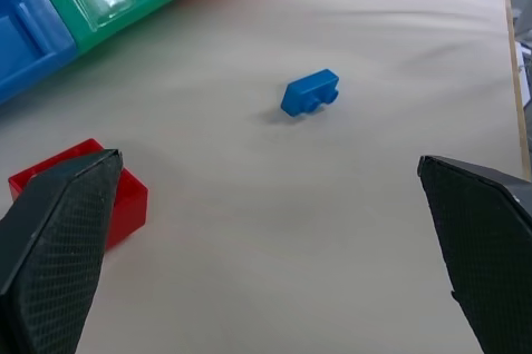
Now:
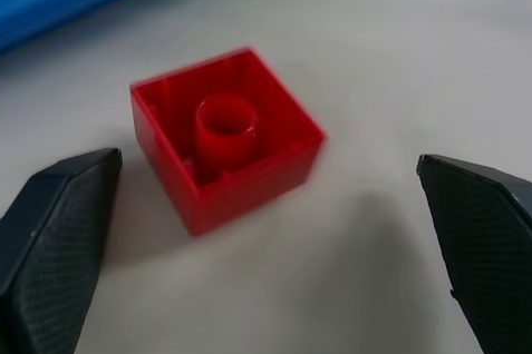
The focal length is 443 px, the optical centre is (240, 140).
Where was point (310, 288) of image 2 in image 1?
[157, 298]
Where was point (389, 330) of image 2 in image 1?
[209, 311]
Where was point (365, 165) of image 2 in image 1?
[188, 209]
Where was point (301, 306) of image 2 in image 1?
[152, 310]
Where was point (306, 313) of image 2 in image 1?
[155, 314]
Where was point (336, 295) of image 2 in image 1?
[174, 298]
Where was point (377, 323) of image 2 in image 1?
[202, 309]
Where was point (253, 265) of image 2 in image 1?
[116, 291]
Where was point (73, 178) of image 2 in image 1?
on the gripper
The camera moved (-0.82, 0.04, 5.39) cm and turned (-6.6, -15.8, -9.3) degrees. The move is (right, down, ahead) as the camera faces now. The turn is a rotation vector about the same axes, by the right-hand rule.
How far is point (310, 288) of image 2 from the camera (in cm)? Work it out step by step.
Match in image 1: (157, 298)
Lens distortion: small
Corrected for the turn = (157, 298) rotated by (6.6, 15.8, 9.3) degrees = (261, 235)
Parallax in y = 235 - 288 = -53 px
Pixels from centre = 235 - 140 = 95 px
Depth = (focal length * move down - pixels from centre * move ahead) / parallax = (443 * 0.04 - 95 * 5.39) / (-53) = (17.72 - 512.05) / (-53) = -494.33 / (-53) = 9.3 cm
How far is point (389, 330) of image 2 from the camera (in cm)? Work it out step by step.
Match in image 1: (209, 311)
Lens distortion: small
Corrected for the turn = (209, 311) rotated by (6.6, 15.8, 9.3) degrees = (308, 259)
Parallax in x = 308 - 389 = -81 px
Pixels from centre = 308 - 240 = 68 px
Depth = (focal length * move right - pixels from centre * move ahead) / parallax = (443 * (-0.82) - 68 * 5.39) / (-81) = (-363.26 - 366.52) / (-81) = -729.78 / (-81) = 9.0 cm
